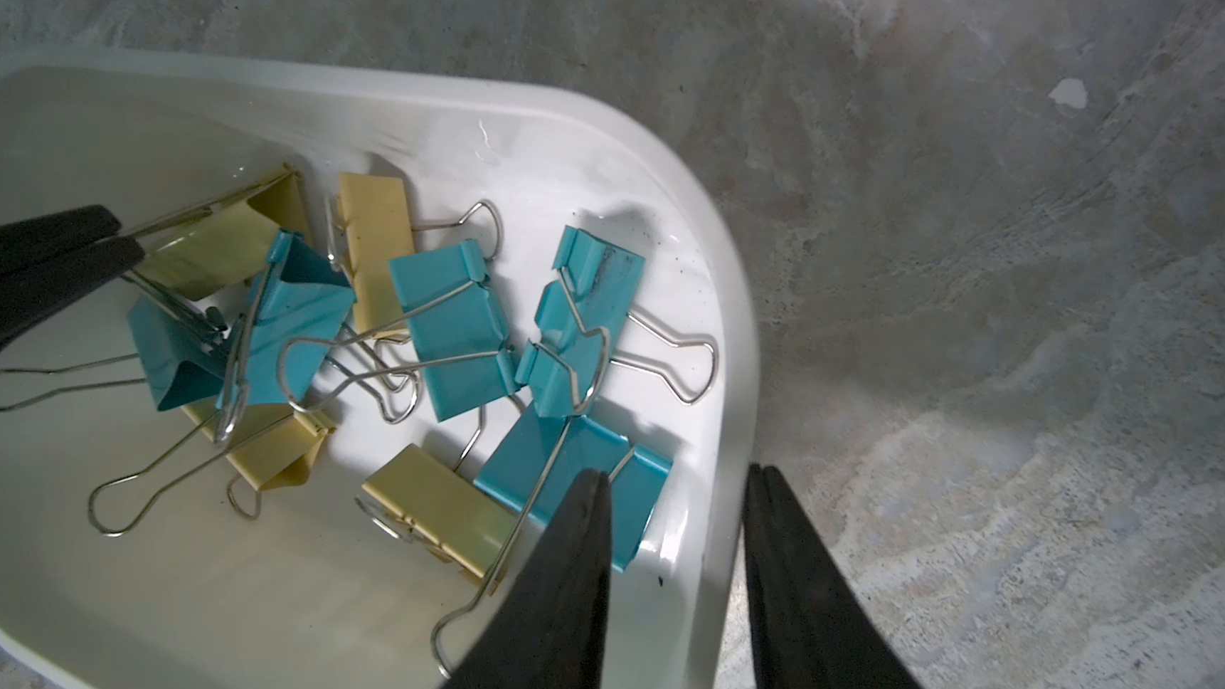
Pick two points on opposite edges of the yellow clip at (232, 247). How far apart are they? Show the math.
Actual span: about 2.9 cm
Endpoints: (211, 212), (251, 276)
Span in pixels = sqrt((251 - 211)^2 + (276 - 212)^2) = 75 px
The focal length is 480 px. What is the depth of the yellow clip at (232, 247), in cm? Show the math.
Distance from the camera = focal length * actual span / span in pixels = 480 * 2.9 / 75 = 18.6 cm
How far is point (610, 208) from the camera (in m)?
0.163
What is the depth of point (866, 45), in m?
0.147
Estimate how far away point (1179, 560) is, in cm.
12.4
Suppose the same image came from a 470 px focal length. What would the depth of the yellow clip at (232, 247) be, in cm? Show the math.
Distance from the camera = focal length * actual span / span in pixels = 470 * 2.9 / 75 = 18.2 cm
